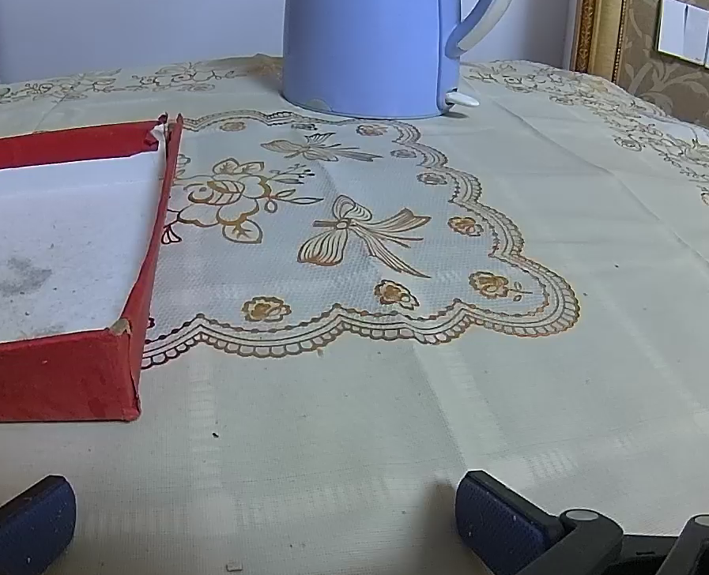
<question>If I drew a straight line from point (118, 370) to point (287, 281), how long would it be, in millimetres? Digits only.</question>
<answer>97</answer>
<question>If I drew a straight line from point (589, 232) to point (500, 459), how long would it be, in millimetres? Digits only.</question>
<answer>185</answer>
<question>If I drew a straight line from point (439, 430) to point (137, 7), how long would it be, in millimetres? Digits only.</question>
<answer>1153</answer>
